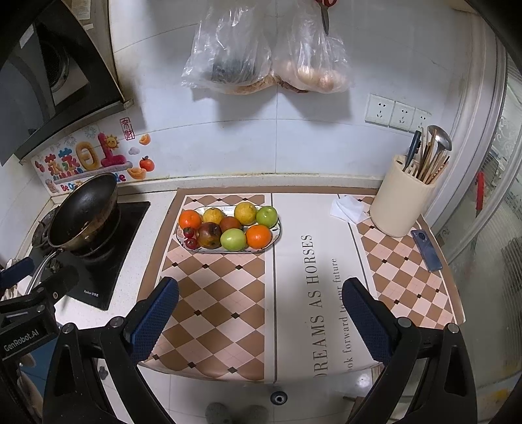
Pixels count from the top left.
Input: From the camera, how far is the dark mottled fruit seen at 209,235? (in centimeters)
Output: 46.2cm
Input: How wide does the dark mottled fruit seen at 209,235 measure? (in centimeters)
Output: 5.5cm
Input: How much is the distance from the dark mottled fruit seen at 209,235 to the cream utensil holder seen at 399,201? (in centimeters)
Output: 49.5cm
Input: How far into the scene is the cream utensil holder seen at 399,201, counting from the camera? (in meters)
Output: 0.438m
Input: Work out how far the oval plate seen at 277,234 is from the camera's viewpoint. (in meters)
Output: 0.510m
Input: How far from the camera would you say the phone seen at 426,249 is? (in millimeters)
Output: 467mm
